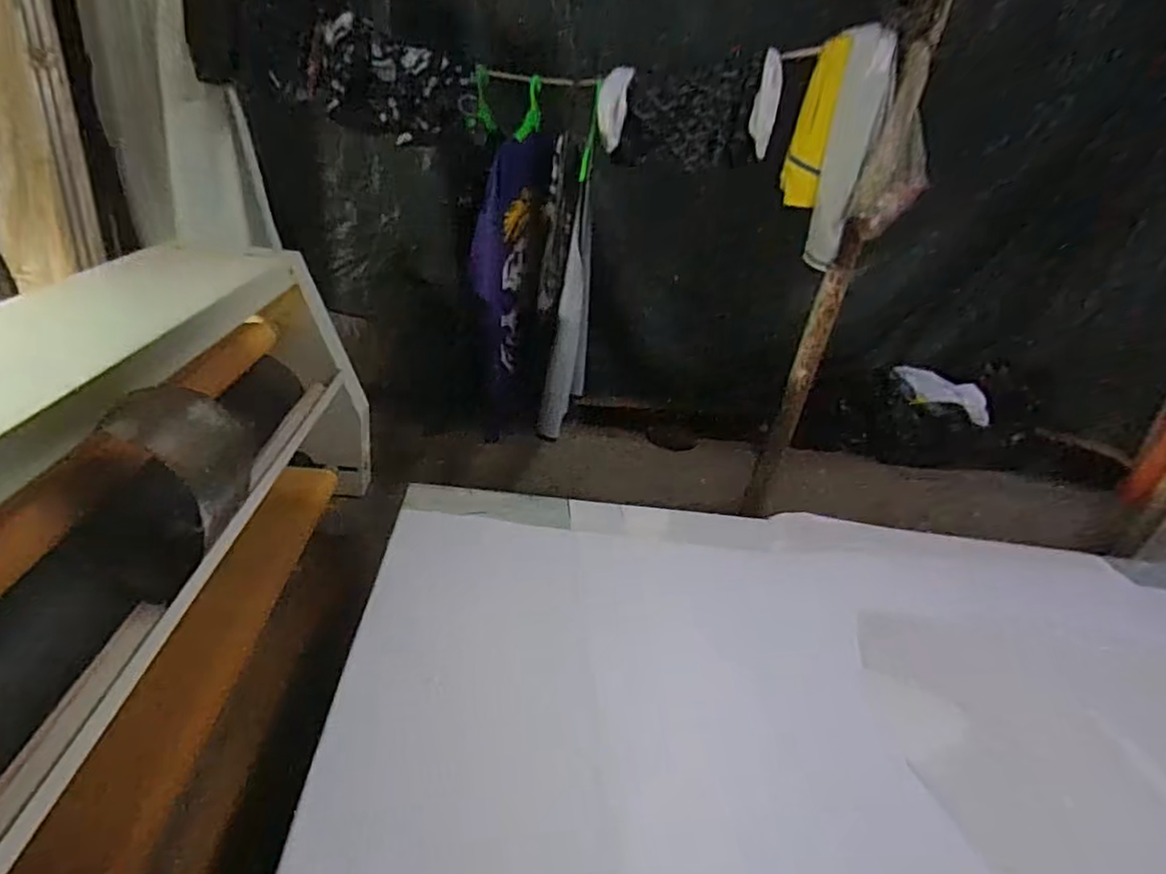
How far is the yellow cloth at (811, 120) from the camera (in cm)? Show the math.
Endpoints: (835, 35), (794, 208)
Physical size ~ 39.3 cm
Apparent size = sqrt((835 - 794)**2 + (208 - 35)**2) = 178 px
Focal length ~ 640 px
Distance from the camera = focal length * physical size / apparent size = 640 * 39.3 / 178 = 141.3 cm
